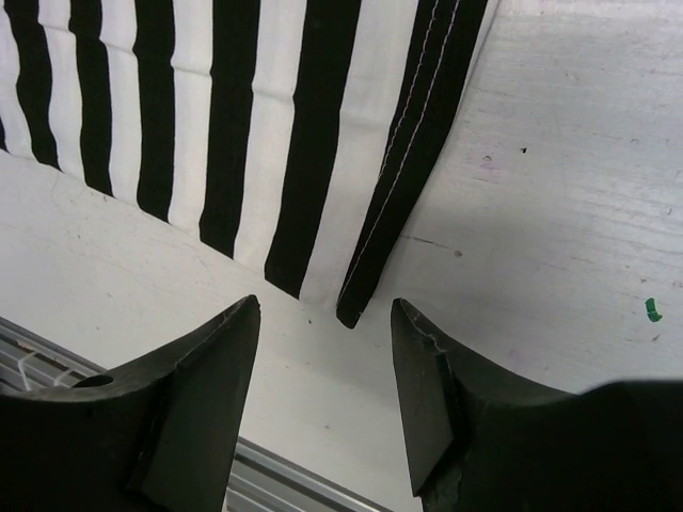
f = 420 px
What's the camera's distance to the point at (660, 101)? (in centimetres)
The camera is 11.0 centimetres from the point at (660, 101).
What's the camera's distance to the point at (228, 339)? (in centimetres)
The camera is 11.1 centimetres from the point at (228, 339).
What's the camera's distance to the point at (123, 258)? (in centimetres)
The camera is 23.4 centimetres from the point at (123, 258).
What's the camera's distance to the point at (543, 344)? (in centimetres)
The camera is 15.0 centimetres from the point at (543, 344).
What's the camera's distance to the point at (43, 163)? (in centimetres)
The camera is 23.2 centimetres from the point at (43, 163).
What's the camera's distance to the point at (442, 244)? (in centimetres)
The camera is 15.1 centimetres from the point at (442, 244).
